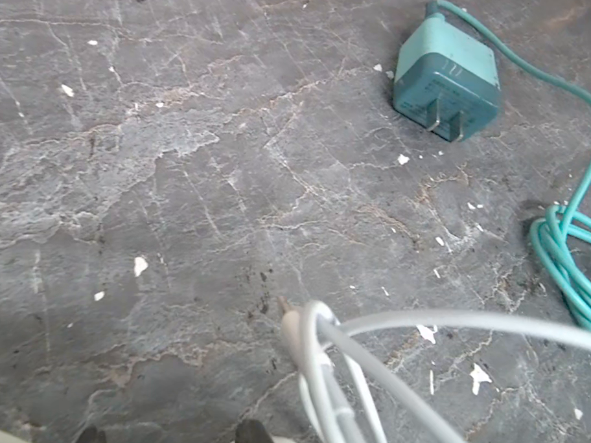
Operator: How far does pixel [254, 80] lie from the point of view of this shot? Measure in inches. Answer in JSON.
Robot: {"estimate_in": 7.8}
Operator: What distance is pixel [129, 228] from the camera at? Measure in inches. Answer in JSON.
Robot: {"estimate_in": 5.4}
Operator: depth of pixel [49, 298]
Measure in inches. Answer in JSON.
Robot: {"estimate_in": 4.5}
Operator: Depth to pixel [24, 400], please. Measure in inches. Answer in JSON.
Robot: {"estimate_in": 4.0}
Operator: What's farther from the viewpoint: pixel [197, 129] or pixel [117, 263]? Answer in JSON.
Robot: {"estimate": "pixel [197, 129]"}
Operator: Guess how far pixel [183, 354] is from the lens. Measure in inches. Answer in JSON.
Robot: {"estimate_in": 5.2}
